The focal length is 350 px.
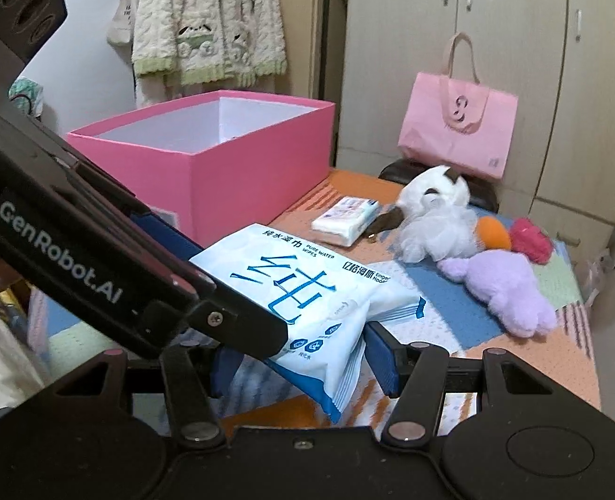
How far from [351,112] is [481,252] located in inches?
35.42

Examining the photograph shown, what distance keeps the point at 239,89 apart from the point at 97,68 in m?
0.691

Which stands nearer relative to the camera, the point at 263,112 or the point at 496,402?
the point at 496,402

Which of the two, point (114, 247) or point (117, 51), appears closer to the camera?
point (114, 247)

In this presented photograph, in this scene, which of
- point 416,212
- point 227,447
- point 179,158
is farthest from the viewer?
point 416,212

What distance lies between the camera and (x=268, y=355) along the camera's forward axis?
117 millimetres

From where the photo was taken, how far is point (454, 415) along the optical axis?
18.7cm

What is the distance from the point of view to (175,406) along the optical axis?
0.064m

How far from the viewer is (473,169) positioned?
860 millimetres

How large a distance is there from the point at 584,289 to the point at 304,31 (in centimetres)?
133.3

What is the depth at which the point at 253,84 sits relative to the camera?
1.136 meters

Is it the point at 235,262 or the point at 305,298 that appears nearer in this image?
the point at 305,298

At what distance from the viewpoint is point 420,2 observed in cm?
82.3

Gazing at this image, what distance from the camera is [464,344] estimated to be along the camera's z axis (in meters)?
0.239

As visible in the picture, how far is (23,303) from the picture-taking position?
2.546 ft

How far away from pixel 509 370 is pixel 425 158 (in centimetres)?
94.7

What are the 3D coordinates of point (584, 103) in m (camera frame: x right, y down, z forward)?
(0.834, -0.443, 0.737)

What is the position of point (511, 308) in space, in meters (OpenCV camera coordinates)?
(0.161, 0.045, 0.239)

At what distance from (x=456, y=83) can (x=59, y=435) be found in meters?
1.066

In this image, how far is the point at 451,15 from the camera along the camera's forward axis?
805 millimetres

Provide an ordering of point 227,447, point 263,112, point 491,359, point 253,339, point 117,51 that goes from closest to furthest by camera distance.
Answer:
point 227,447
point 491,359
point 253,339
point 263,112
point 117,51

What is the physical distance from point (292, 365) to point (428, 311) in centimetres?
17.9

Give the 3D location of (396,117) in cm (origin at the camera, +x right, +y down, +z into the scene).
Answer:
(28.6, -42.2, 104.1)
